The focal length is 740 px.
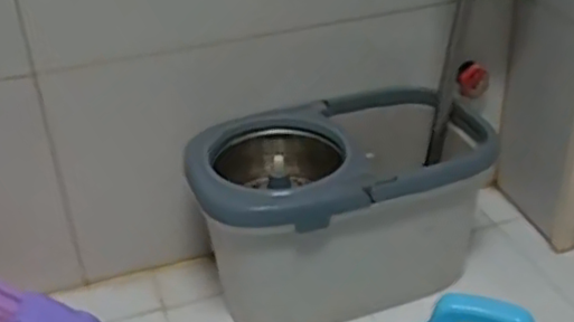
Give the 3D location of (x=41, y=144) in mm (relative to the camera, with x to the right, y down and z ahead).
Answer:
(-355, -23, 1067)

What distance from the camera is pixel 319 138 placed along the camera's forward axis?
1068mm

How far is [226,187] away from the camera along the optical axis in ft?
3.240

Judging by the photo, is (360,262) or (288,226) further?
(360,262)

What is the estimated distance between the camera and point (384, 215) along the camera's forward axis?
38.96 inches

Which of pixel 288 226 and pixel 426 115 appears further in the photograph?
pixel 426 115

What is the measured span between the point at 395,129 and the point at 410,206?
0.206 meters

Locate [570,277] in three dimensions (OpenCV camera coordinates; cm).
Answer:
(44.6, 18.4, 116.7)

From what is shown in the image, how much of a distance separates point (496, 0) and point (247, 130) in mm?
418

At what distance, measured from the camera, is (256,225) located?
3.143 ft

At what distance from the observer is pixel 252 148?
1.157m

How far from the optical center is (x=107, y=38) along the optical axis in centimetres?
136.9

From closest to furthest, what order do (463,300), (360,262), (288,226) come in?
(463,300)
(288,226)
(360,262)

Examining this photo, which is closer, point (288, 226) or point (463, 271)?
point (288, 226)

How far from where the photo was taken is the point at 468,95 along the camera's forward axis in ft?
3.906

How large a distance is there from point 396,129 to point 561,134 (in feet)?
0.853

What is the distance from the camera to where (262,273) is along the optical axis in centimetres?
102.0

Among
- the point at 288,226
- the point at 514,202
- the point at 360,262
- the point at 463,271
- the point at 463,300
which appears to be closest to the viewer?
the point at 463,300

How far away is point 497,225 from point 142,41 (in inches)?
28.34

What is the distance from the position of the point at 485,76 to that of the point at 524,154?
0.154 meters

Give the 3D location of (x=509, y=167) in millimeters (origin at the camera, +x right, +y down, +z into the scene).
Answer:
(388, 11, 1293)

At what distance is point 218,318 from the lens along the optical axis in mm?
1110

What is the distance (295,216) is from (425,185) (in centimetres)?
17.9
